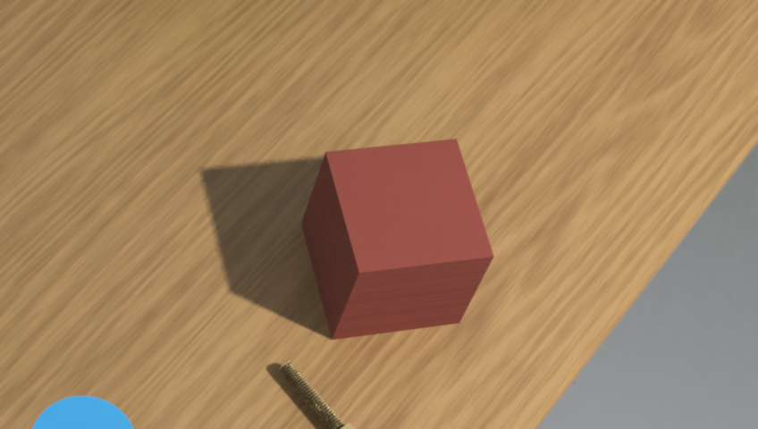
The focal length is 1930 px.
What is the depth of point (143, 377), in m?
0.721
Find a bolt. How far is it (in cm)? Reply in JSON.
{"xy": [312, 397], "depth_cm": 72.4}
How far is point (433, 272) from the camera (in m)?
0.718
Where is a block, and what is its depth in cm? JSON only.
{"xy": [395, 238], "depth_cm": 71.4}
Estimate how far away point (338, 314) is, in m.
0.734
